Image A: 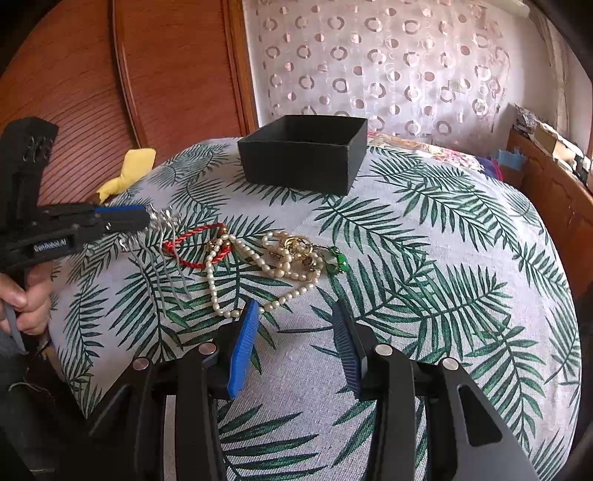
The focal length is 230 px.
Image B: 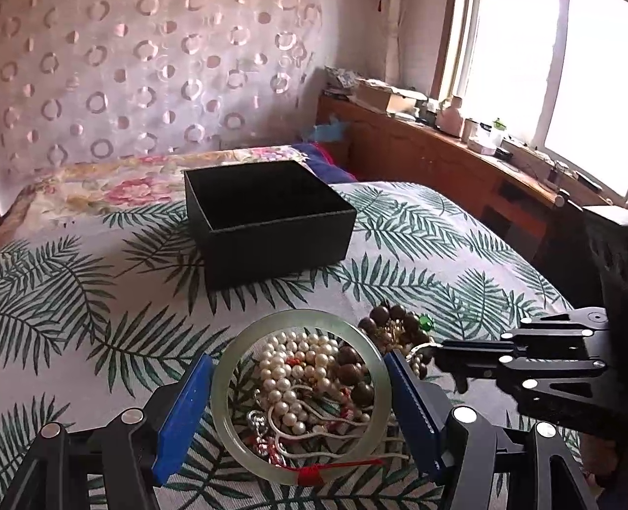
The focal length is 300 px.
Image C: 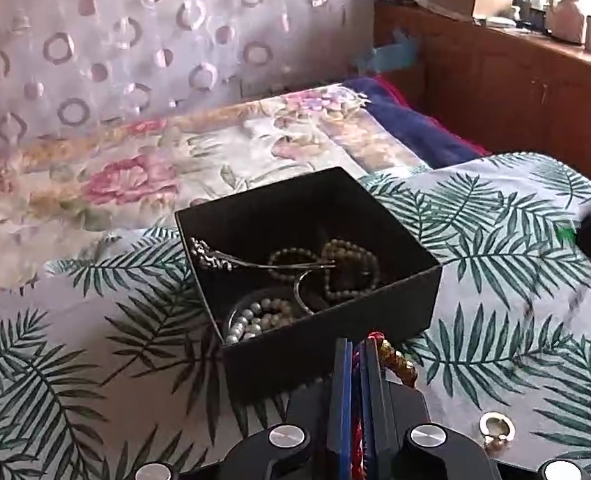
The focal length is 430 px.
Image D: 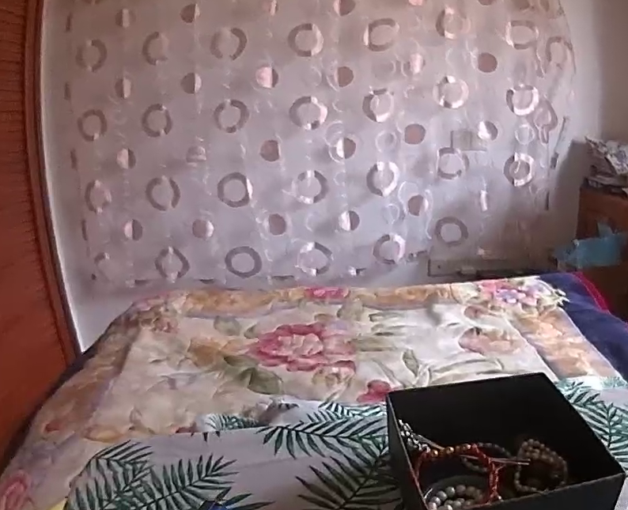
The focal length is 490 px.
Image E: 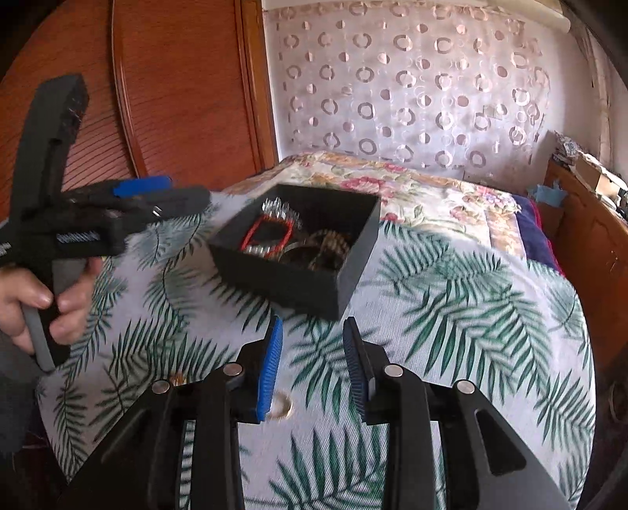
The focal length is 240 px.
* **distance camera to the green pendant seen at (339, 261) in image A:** 15.9 cm.
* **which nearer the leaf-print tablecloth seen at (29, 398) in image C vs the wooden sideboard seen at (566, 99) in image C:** The leaf-print tablecloth.
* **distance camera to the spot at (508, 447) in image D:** 33.5 cm.
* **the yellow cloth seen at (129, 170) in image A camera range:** 52.0 cm.
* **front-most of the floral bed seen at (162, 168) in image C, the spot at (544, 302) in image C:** The spot at (544, 302) in image C.
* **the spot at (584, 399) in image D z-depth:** 38.7 cm.
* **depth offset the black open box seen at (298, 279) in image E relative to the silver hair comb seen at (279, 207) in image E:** -10.5 cm.
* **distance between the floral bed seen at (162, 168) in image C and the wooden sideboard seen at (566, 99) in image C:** 129.3 cm.
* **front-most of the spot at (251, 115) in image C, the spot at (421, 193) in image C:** The spot at (421, 193) in image C.
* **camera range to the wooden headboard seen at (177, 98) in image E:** 71.1 cm.
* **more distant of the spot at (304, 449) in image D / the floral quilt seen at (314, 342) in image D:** The floral quilt seen at (314, 342) in image D.
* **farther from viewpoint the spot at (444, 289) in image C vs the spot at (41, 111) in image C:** The spot at (41, 111) in image C.
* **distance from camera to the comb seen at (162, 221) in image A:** 17.7 cm.
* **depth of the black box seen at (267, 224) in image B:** 21.9 cm.
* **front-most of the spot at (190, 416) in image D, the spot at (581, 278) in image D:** The spot at (190, 416) in image D.
